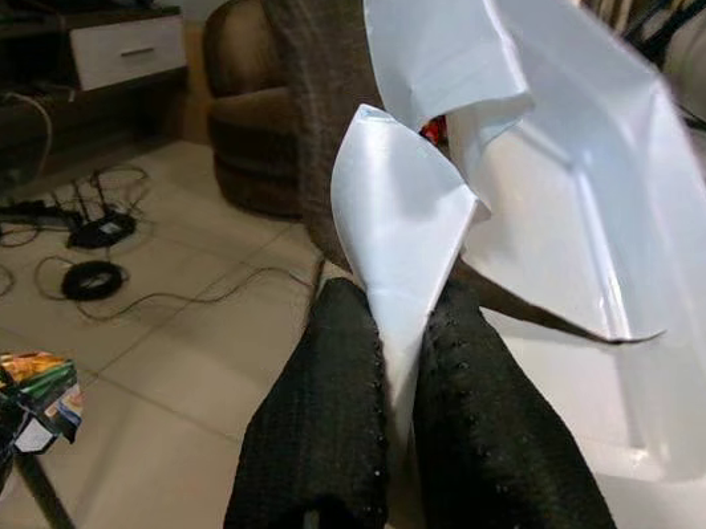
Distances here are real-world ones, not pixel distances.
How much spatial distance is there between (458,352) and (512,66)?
72 millimetres

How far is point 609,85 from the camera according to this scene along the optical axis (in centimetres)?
21.3

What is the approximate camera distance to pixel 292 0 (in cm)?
85.2

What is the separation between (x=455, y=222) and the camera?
0.092 meters

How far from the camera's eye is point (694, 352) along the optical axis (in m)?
0.180

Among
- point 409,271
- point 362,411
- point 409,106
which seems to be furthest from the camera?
point 409,106

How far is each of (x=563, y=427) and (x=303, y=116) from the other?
902mm

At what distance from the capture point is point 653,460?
0.155m

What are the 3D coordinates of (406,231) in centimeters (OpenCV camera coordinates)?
(0.9, -0.6, 8.9)

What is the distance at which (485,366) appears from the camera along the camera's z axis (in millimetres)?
65

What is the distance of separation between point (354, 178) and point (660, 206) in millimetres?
170

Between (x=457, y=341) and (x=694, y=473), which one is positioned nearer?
(x=457, y=341)

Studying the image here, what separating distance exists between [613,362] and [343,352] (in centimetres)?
14.9

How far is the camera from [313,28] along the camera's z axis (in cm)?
88.6

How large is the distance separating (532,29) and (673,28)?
1.484 ft

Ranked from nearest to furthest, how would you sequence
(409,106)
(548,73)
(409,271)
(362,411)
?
(362,411) < (409,271) < (409,106) < (548,73)

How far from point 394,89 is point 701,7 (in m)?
0.540

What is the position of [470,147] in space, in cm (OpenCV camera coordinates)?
(2.9, -2.9, 13.3)

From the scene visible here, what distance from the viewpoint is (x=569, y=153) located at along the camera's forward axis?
0.236m

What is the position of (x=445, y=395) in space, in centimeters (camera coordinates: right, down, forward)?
(1.1, 1.6, 6.5)

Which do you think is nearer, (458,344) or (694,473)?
(458,344)

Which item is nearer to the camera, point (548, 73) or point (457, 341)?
point (457, 341)

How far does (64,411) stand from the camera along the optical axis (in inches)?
9.39
